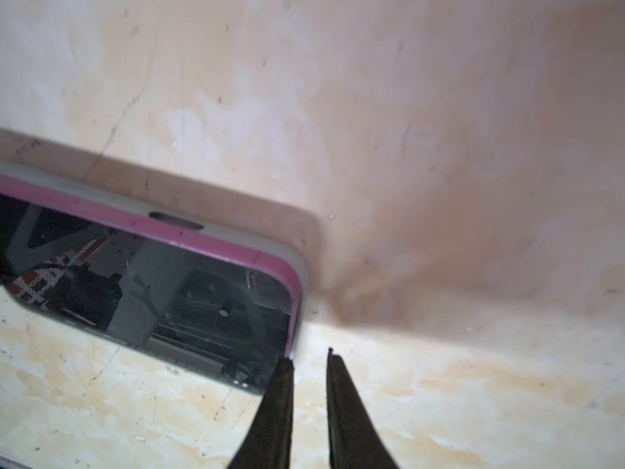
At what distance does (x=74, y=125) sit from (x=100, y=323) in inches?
3.32

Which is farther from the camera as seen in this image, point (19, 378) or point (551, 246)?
point (19, 378)

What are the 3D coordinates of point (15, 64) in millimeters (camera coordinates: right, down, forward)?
(-107, -57, 91)

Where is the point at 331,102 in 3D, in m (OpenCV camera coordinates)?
(0.006, -0.037, 0.077)

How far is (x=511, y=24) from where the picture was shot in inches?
2.49

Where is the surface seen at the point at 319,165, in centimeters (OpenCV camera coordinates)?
(0.2, -2.1, 8.5)

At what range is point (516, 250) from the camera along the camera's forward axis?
0.084m

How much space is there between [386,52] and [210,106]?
0.055 metres

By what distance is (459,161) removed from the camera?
7.7 centimetres

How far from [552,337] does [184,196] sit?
140 mm

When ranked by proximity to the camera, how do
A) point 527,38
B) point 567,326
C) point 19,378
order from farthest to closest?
point 19,378, point 567,326, point 527,38

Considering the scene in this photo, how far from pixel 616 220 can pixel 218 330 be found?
0.452 feet

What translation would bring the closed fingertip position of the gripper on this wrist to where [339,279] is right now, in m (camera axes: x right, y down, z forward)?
(0.013, -0.033, 0.005)

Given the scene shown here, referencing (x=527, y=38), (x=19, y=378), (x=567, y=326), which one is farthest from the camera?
(x=19, y=378)

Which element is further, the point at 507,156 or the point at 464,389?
the point at 464,389

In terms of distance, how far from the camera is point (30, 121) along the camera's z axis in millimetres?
99

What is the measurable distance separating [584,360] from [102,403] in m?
0.253

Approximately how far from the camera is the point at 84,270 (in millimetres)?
110

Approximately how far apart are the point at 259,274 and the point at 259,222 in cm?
1.8

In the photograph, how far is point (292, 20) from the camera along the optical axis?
71mm

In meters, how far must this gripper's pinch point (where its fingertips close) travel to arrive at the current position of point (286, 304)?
0.026

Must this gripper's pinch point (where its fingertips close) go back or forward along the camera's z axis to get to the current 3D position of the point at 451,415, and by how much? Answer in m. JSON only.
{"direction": "forward", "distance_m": 0.021}

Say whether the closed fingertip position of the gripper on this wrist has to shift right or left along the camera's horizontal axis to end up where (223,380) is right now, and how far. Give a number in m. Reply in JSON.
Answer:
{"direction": "left", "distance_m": 0.040}

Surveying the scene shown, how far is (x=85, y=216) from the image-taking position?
0.091 metres

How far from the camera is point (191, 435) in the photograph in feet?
0.542

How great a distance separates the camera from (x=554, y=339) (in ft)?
0.305
